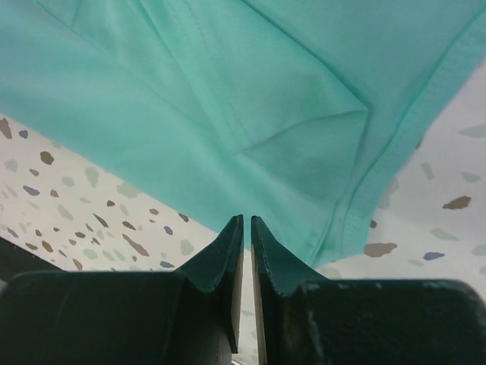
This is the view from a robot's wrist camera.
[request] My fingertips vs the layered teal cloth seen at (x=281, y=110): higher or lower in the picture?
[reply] Lower
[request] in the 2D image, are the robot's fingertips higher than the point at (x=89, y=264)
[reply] Yes
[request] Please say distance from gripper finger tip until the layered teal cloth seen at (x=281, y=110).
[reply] Approximately 60 millimetres
